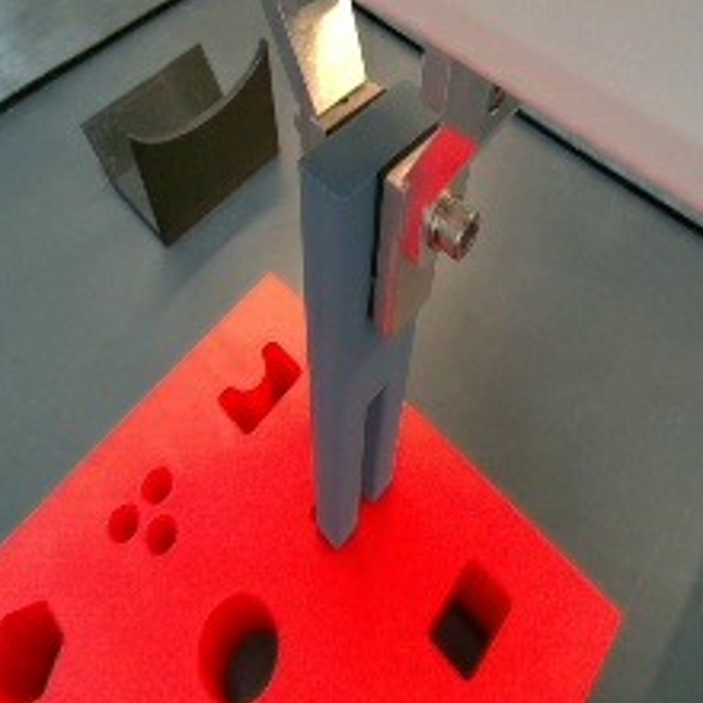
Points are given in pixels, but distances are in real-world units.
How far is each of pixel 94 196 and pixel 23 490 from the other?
0.201m

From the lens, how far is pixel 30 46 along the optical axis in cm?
47.9

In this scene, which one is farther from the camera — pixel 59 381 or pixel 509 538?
pixel 59 381

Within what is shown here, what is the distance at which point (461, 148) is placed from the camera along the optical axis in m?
0.111

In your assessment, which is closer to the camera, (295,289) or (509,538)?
(509,538)

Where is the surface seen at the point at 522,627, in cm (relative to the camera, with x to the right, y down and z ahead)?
(7.4, 9.0, 21.4)

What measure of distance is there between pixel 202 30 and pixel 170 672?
1.593ft

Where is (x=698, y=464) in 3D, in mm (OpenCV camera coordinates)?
(208, 51, 302)

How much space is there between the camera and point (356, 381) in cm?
16.2

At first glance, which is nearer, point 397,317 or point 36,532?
point 397,317

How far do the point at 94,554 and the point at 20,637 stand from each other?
0.146 feet

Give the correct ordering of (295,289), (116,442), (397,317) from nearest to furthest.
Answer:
1. (397,317)
2. (116,442)
3. (295,289)

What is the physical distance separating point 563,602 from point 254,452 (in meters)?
0.154

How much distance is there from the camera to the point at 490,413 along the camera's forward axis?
319 millimetres

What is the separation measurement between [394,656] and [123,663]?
117mm

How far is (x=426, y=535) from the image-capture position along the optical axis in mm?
233

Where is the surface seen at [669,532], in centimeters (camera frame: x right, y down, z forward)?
(18.1, 7.7, 28.4)

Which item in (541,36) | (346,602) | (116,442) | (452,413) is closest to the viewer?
(541,36)

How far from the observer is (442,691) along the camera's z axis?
0.203 metres

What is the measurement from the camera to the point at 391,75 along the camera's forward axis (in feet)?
1.591

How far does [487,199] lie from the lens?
1.335 feet

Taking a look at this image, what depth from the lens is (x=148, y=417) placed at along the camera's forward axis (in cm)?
26.3

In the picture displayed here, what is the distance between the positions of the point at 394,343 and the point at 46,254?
1.111 feet
